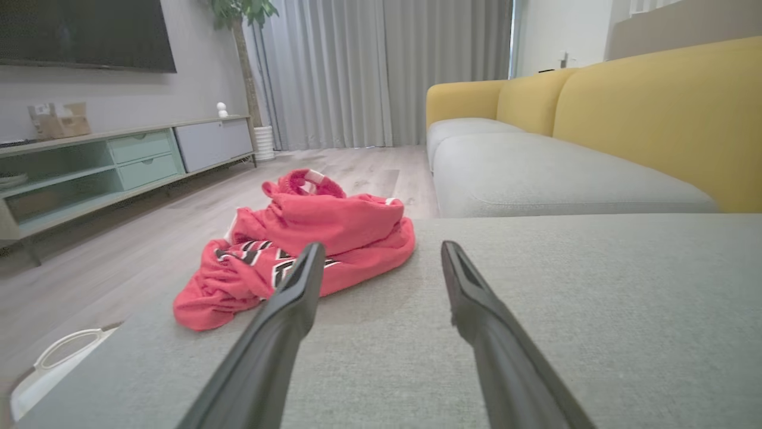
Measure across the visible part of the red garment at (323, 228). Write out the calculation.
Actual span ~ 22.0 cm
Edges: (200, 265), (403, 205)
Apparent span = sqrt((403 - 200)**2 + (265 - 205)**2) = 212 px
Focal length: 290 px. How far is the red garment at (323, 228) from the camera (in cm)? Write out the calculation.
Depth = focal length * actual span / apparent span = 290 * 22.0 / 212 = 30.1 cm
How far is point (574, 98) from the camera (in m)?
1.332
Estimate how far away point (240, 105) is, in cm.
318.9
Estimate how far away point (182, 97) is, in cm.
240.9
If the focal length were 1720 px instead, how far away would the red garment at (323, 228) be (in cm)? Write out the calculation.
Depth = focal length * actual span / apparent span = 1720 * 22.0 / 212 = 178.5 cm
